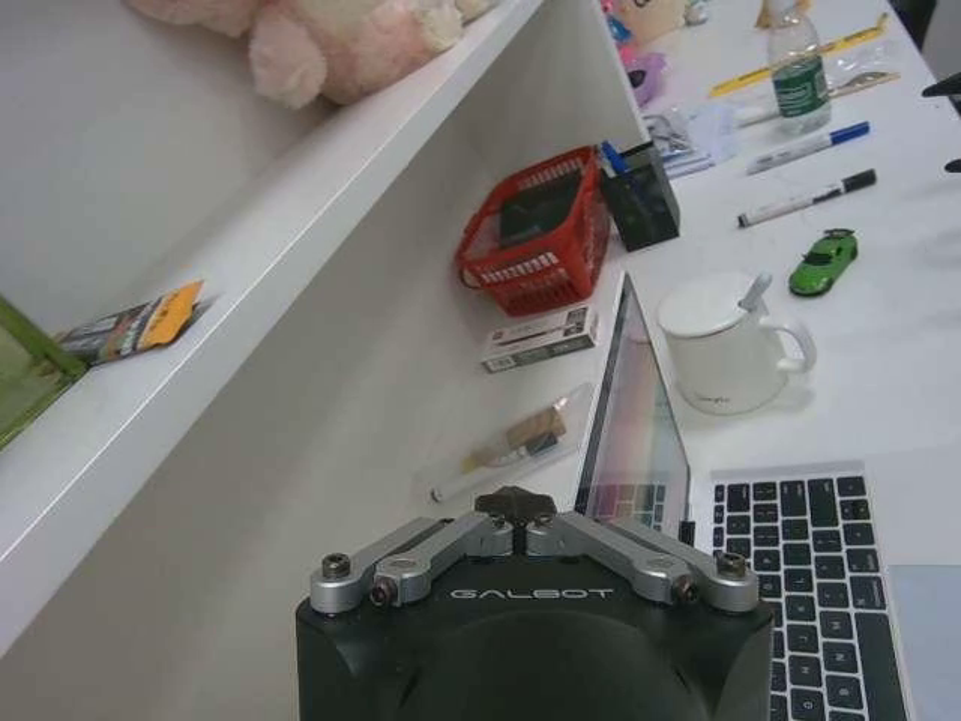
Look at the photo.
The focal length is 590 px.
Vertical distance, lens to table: 0.400m
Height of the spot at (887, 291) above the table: 0.000m
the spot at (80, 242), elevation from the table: 0.386m
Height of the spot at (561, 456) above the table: 0.000m
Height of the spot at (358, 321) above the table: 0.173m
